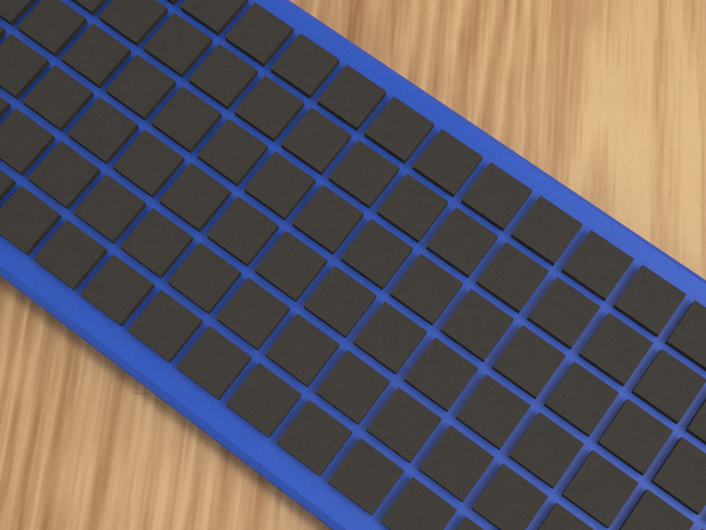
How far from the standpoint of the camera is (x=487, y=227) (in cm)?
36.6

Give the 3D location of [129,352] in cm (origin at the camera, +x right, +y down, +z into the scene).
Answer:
(-6.8, 2.7, 35.4)

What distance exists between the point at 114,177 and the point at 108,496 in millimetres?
100

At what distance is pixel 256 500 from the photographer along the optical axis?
13.98 inches

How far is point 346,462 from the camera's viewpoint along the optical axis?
1.121 ft

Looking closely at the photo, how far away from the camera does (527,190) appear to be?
36.7 cm

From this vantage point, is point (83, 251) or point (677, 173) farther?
point (677, 173)

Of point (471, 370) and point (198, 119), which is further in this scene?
point (198, 119)

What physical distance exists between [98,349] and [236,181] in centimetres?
6.7

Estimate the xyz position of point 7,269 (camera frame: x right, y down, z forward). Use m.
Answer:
(-0.107, 0.001, 0.362)

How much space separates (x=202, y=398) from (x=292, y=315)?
37 mm

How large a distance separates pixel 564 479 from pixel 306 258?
10.2 centimetres

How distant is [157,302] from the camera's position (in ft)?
1.167

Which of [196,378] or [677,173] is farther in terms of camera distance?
[677,173]

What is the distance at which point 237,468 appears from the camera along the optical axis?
0.358m

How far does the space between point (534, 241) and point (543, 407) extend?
52 millimetres

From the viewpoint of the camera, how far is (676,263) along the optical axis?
364 mm

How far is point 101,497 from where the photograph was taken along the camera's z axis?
0.355 m

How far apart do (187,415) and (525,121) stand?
149mm

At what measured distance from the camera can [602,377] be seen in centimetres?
35.2

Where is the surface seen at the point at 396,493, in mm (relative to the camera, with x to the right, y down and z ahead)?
(13, 67, 342)
